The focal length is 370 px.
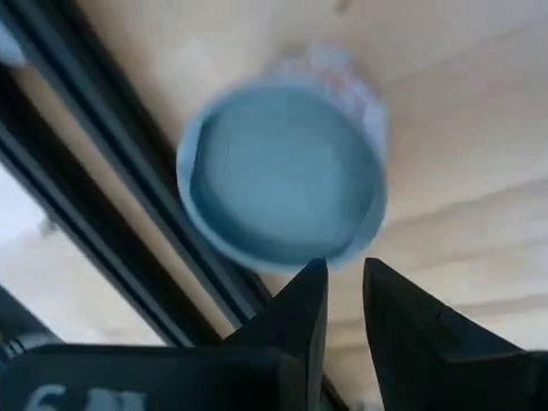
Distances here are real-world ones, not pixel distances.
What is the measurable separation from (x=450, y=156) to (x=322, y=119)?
0.078 m

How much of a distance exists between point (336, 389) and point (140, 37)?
0.791ft

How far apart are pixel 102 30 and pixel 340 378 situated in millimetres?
239

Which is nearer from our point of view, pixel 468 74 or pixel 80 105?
pixel 468 74

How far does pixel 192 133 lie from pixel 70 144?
4.63 inches

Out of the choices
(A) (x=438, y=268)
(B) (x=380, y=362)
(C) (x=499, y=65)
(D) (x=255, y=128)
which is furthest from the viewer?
(A) (x=438, y=268)

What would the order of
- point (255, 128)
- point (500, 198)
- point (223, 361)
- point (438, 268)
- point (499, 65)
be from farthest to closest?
point (438, 268) → point (500, 198) → point (499, 65) → point (255, 128) → point (223, 361)

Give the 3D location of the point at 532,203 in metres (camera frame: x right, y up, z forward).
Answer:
(0.111, 0.001, 0.148)

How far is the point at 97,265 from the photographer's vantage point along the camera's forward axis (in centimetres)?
21.2

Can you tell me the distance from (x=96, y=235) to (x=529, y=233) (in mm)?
211

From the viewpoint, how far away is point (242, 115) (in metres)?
0.103

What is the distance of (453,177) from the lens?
5.96 inches

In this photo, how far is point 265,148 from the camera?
0.107 m

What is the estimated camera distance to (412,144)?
0.149 m

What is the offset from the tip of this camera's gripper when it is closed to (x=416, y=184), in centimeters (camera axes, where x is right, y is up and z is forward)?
(4.2, 2.9, 5.0)

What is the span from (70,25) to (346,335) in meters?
0.205

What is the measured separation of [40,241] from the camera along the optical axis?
0.239 m

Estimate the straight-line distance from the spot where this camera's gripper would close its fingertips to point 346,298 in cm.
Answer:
10.4

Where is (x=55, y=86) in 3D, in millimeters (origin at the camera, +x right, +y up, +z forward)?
(-87, 48, 156)

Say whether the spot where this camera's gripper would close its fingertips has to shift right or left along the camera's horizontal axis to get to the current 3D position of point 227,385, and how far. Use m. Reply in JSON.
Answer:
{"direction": "left", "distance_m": 0.025}

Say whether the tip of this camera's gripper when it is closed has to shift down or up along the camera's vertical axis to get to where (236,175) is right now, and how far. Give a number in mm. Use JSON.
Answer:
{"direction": "up", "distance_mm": 29}

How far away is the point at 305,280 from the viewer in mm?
87

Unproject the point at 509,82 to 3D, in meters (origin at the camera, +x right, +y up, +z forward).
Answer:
(0.086, 0.045, 0.127)

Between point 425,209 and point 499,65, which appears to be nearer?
point 499,65

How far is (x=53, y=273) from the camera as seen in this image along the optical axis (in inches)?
10.01

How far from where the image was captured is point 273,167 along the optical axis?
0.110m

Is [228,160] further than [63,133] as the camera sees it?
No
